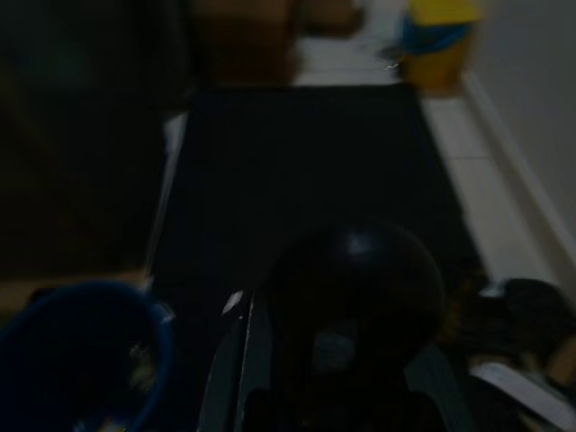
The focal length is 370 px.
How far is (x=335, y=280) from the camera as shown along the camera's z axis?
0.070 m

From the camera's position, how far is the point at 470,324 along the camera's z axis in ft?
2.633

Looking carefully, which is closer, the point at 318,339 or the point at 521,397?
the point at 318,339

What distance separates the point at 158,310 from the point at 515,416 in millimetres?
740

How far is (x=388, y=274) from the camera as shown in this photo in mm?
69

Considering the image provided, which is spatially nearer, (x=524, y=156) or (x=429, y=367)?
(x=429, y=367)

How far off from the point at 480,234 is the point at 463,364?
1.152ft

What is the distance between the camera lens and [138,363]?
2.476 feet

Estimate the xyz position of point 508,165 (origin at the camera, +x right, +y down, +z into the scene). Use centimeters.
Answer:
(63.9, -14.0, 105.3)

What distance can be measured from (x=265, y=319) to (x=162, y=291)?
35.27 inches

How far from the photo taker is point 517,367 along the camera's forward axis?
2.606 ft

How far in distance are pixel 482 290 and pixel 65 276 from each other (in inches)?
40.08

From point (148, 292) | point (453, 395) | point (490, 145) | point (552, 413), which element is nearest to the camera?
point (453, 395)

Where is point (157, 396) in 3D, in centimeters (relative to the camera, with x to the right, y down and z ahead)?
(-18.4, 25.5, 50.2)

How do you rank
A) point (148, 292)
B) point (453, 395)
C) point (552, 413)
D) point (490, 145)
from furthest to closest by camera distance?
point (490, 145) > point (148, 292) > point (552, 413) > point (453, 395)

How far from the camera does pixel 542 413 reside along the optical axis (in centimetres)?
72.6

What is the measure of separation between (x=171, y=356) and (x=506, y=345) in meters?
0.690

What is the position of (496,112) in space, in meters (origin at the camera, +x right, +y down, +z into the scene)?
(0.641, -0.310, 1.120)

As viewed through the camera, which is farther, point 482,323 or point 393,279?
point 482,323

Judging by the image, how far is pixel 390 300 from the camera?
0.224ft

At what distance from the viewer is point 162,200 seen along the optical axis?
1.057 meters

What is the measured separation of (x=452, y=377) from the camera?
0.069 metres
